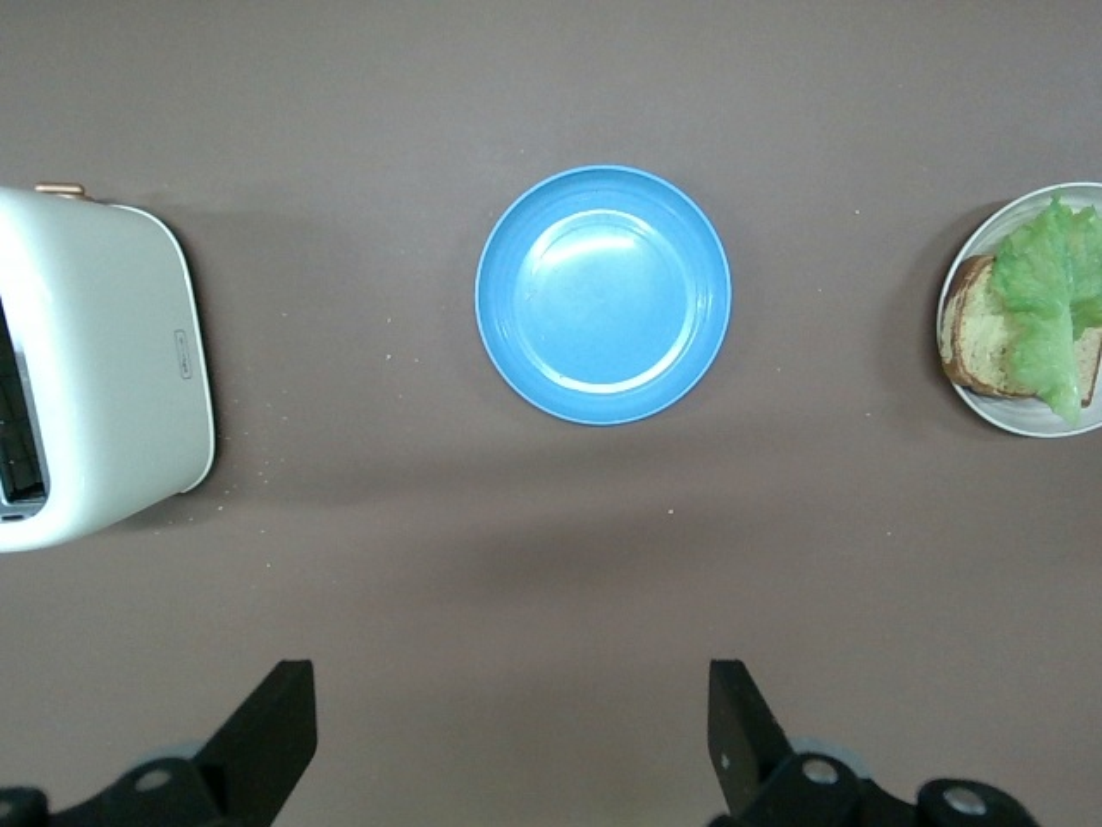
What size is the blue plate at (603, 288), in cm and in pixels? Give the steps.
Actual size ≈ 19.8 cm
Edges: (512, 386), (693, 205)
Apparent size = √((693 - 512)² + (386 - 205)²) = 256 px
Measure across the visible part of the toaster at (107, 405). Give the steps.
Actual size ≈ 22.1 cm
Edges: (107, 204), (107, 524)
Apparent size = 524 - 204 = 320 px
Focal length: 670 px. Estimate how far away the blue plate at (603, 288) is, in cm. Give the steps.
Depth = focal length · actual size / apparent size = 670 · 19.8 / 256 = 51.8 cm
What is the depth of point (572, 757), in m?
0.61
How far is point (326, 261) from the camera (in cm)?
53.5
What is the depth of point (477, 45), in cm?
50.7
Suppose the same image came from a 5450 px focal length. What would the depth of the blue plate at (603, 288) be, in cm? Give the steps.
Depth = focal length · actual size / apparent size = 5450 · 19.8 / 256 = 421.5 cm
